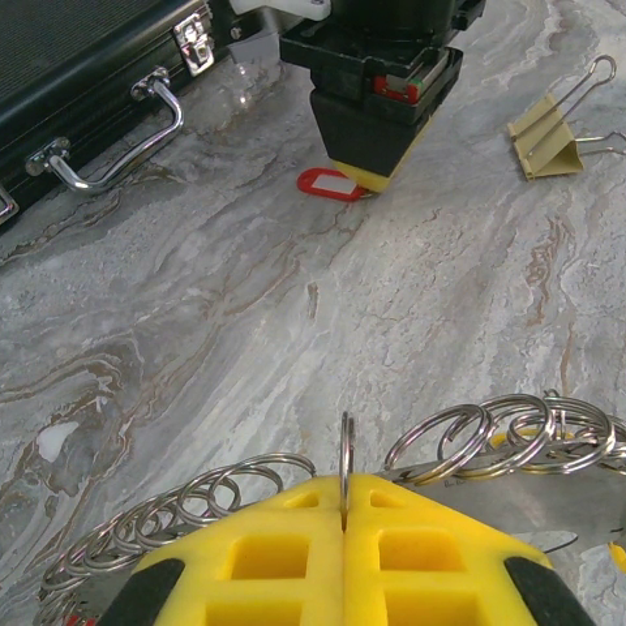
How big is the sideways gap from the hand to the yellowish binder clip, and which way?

right 4.8 in

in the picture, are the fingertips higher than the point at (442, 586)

yes

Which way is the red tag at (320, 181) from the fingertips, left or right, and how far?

left 0.5 in

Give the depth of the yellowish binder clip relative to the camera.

about 11.8 in

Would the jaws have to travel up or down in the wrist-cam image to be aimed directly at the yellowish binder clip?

up

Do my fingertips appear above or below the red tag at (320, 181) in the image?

below

